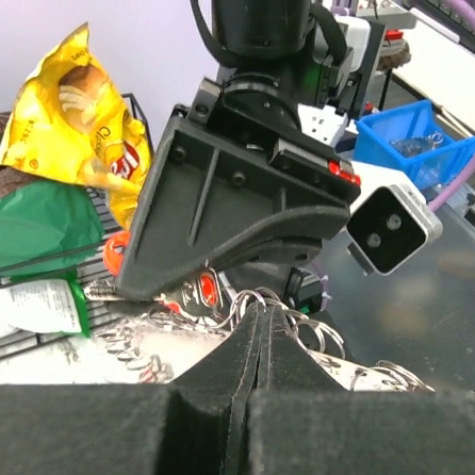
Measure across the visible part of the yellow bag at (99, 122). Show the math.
Actual size ≈ 16.5 cm
Edge pixels: (24, 84), (148, 148)
Size in pixels = sqrt((148 - 24)^2 + (148 - 84)^2) = 140 px
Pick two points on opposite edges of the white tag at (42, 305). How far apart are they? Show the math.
Actual size ≈ 6.7 cm
Edge pixels: (42, 280), (44, 333)
Size in pixels = sqrt((44 - 42)^2 + (333 - 280)^2) = 53 px
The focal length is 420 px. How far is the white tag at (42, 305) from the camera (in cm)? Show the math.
Depth = focal length * actual size / size in pixels = 420 * 6.7 / 53 = 53.1 cm
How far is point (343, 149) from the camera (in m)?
0.93
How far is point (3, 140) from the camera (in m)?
0.38
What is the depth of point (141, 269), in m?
0.15
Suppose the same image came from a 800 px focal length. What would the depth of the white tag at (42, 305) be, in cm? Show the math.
Depth = focal length * actual size / size in pixels = 800 * 6.7 / 53 = 101.1 cm
